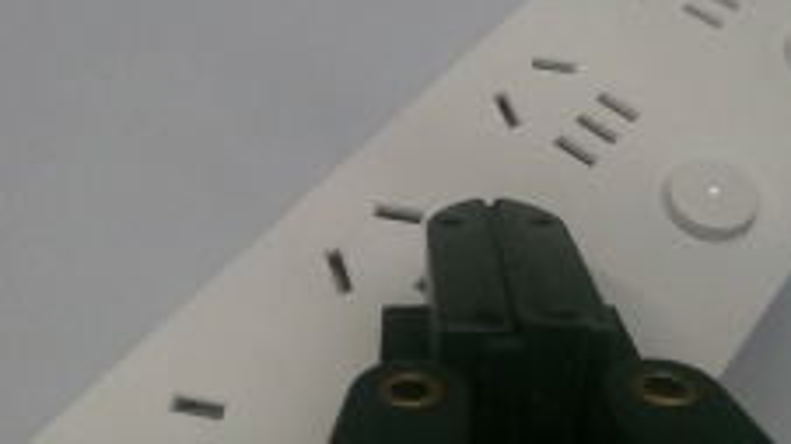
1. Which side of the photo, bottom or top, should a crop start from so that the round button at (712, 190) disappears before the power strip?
bottom
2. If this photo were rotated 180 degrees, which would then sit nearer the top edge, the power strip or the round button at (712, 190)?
the round button
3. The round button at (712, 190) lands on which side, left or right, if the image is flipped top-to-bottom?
right
